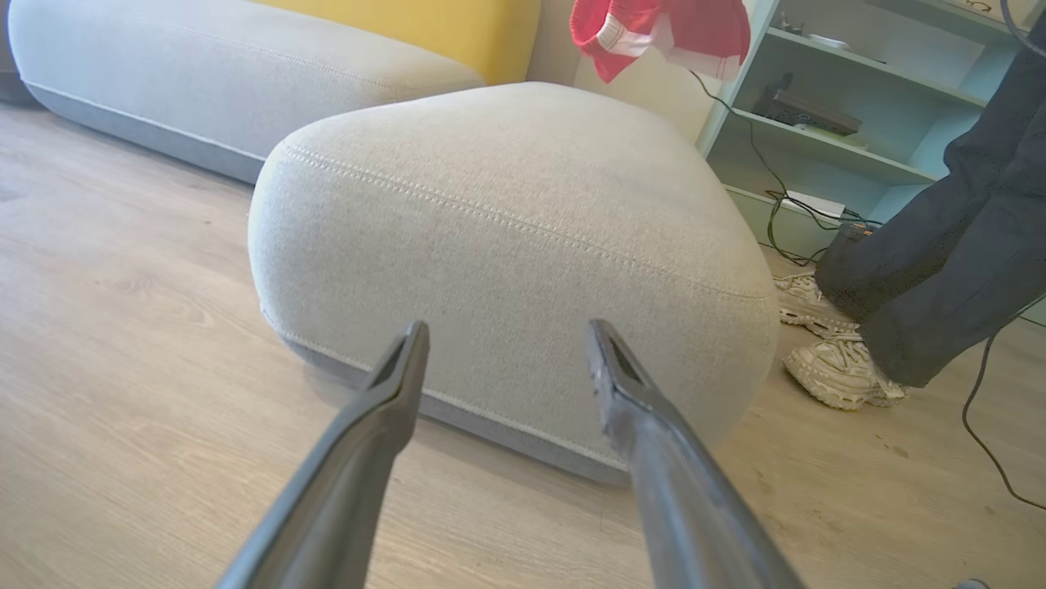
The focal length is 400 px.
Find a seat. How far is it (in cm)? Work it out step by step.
Position in the image: (507, 204)
Opposite edges: (268, 156), (773, 358)
Size in the image = √((773 - 268)² + (358 - 156)²) = 544 px
Real size ≈ 52.8 cm
Depth = focal length × real size / size in the image = 400 × 52.8 / 544 = 38.8 cm
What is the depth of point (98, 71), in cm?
86.1
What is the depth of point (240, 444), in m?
0.47
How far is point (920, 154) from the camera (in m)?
1.39
